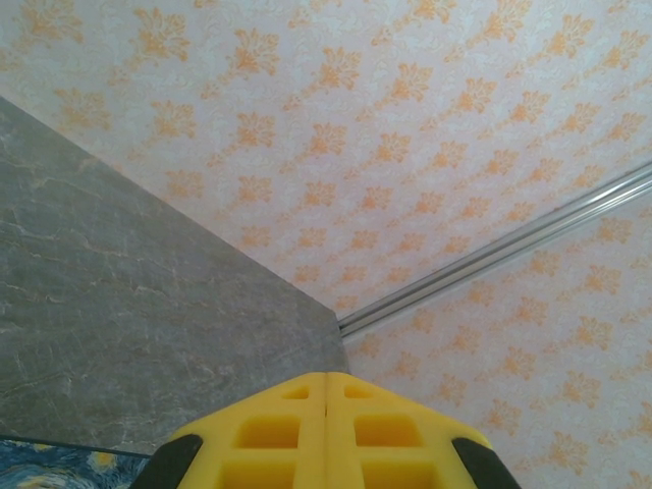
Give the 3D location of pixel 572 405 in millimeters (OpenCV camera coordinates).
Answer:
(383, 245, 606)

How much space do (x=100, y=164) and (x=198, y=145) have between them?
0.114 metres

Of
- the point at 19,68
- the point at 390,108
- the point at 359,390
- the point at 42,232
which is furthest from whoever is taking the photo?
the point at 390,108

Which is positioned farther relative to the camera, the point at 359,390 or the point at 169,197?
the point at 169,197

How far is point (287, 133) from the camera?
509 mm

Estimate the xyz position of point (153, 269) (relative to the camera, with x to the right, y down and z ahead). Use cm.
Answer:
(-19.1, 2.7, 45.5)

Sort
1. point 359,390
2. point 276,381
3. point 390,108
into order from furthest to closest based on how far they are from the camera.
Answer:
point 276,381, point 390,108, point 359,390

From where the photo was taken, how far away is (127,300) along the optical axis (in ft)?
1.322

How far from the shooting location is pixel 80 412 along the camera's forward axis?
1.015 ft

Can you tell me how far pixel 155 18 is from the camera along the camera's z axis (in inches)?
15.11

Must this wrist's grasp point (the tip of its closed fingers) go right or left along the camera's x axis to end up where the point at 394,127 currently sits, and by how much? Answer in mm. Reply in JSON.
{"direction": "right", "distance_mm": 97}

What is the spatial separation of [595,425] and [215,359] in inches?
21.73

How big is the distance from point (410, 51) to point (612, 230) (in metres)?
0.505

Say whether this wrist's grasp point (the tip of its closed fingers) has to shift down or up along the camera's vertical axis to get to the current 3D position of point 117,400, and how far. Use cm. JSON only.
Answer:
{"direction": "down", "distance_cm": 9.8}

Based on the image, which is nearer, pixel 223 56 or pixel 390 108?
pixel 223 56

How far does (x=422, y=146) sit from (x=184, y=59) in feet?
1.074

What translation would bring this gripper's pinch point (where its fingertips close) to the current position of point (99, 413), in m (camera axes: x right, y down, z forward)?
(-0.181, 0.101, 0.228)

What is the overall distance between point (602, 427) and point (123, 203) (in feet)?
2.361

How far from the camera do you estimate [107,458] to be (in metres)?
0.235

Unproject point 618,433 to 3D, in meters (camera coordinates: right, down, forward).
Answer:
(0.421, 0.266, 0.562)

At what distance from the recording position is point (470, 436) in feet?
0.210

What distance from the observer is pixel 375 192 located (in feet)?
2.024

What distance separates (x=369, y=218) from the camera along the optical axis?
0.659 meters

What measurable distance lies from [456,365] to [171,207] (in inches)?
21.94

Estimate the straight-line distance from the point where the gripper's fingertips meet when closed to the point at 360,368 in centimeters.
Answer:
77.2

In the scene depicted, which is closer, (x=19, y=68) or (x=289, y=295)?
(x=19, y=68)

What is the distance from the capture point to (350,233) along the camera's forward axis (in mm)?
679
